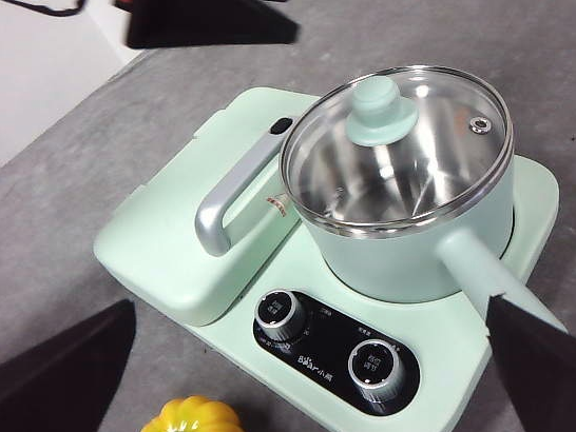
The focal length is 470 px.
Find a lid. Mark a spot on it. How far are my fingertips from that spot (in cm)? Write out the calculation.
Where the fingertips would meet: at (314, 314), depth ~ 12.3 cm
Lid: at (403, 148), depth ~ 30.1 cm
Ahead = object depth - fingertip depth = 30.1 - 12.3 = 17.8 cm
Right of the fingertips ~ 5.8 cm
Down from the fingertips ~ -6.3 cm
Distance = sqrt(ahead**2 + right**2 + down**2) = sqrt(17.8**2 + 5.8**2 + (-6.3)**2) = 19.8 cm
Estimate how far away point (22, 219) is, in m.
0.67
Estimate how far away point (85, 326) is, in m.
0.10
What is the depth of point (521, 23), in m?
0.60
